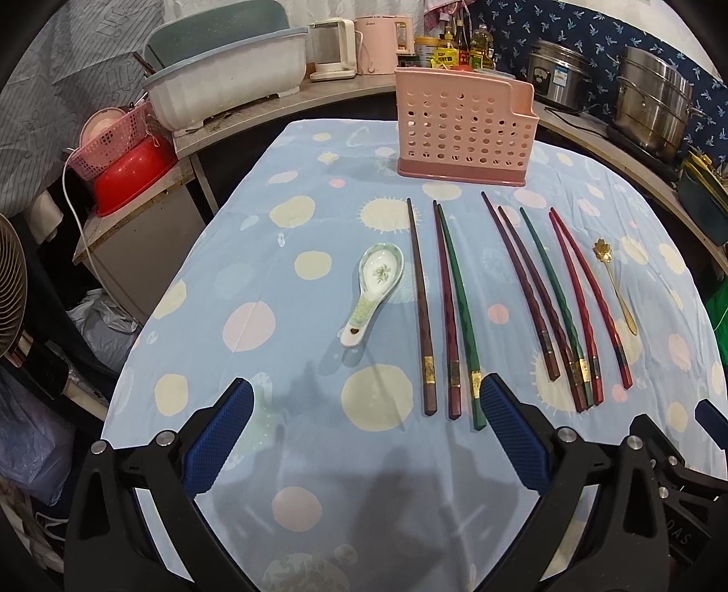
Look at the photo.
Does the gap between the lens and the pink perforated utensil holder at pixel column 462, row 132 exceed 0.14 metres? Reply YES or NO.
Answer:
YES
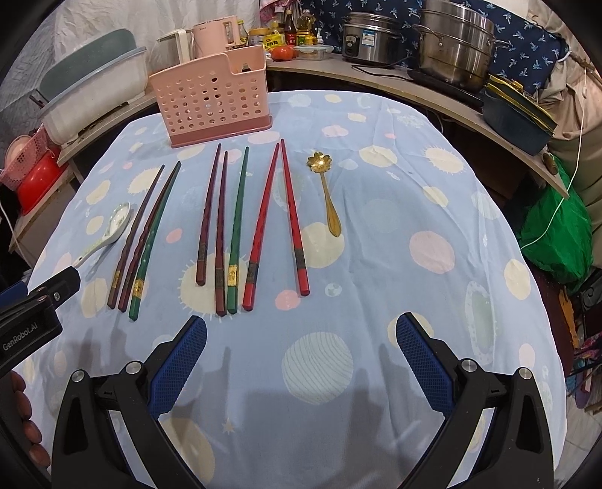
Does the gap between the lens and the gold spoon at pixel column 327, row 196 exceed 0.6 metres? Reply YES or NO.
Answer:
NO
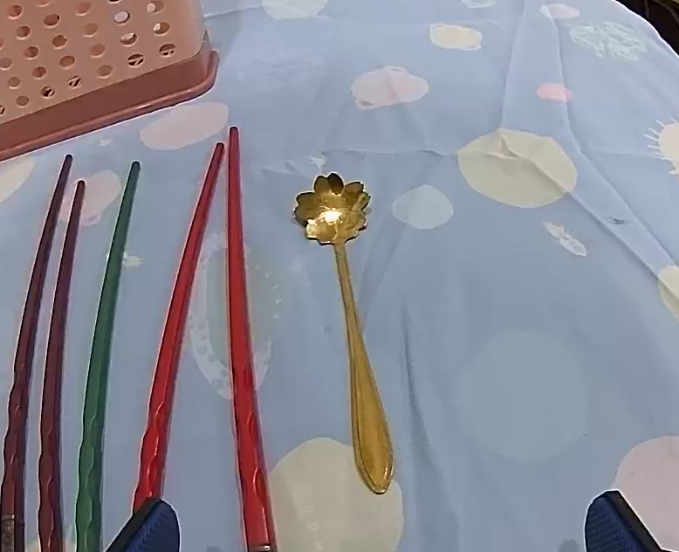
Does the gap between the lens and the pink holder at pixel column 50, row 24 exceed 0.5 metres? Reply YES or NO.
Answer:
NO
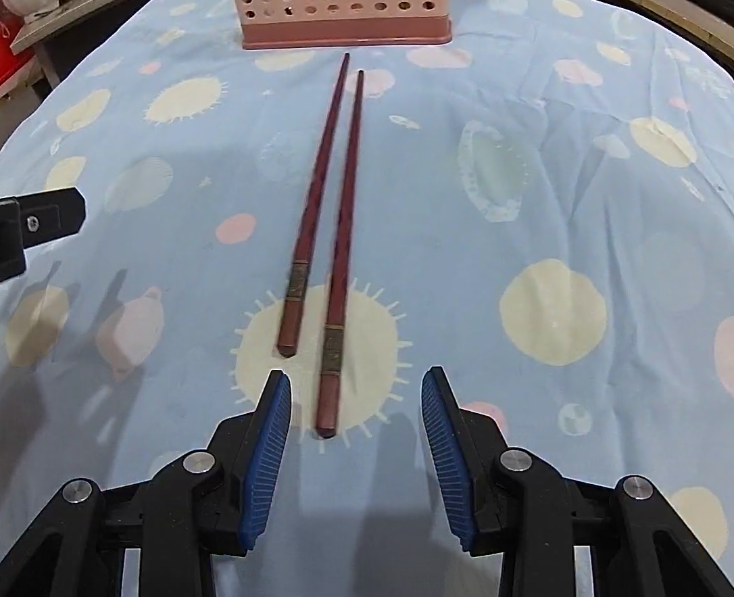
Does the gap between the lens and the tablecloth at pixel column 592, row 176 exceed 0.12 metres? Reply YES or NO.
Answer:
YES
